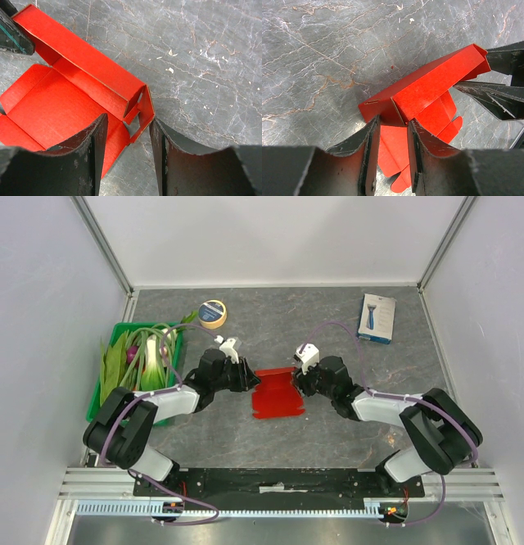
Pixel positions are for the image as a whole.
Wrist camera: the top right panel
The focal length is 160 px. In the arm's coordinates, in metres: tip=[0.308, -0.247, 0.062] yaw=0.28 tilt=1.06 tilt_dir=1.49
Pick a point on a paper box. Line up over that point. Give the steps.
Paper box: at (434, 83)
Spot straight below the gripper: (369, 117)
Offset right in the image ~ 0.024 m
Offset up in the image ~ 0.030 m
Image right, in the arm's axes = (cos(yaw), sin(yaw)) = (cos(0.28), sin(0.28)) = (0.961, 0.276)
Image up, in the arm's axes = (-sin(yaw), cos(yaw)) = (-0.276, 0.961)
Move = offset right * image right + offset up * image up = 0.024 * (0.961, 0.276) + 0.030 * (-0.276, 0.961) = (0.015, 0.035) m
Goal = tip + move = (0.308, -0.247) + (0.015, 0.035) = (0.323, -0.212) m
Length of the move = sqrt(0.015**2 + 0.035**2) = 0.038 m
Lined up already (within 0.02 m)? 0.038 >= 0.02, so no
